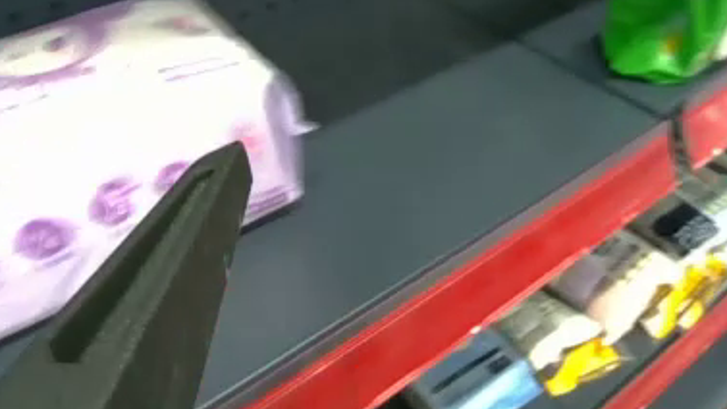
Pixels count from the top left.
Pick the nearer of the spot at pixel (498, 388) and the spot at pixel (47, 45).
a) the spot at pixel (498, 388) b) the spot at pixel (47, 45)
b)
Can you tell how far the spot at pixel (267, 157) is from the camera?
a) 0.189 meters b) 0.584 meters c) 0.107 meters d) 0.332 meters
d)
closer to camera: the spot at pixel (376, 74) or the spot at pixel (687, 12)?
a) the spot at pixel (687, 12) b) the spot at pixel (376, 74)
a)
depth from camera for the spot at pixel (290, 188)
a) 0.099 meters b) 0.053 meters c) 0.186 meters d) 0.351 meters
d)
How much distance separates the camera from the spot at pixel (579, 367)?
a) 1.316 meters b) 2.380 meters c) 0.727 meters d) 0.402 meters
c)
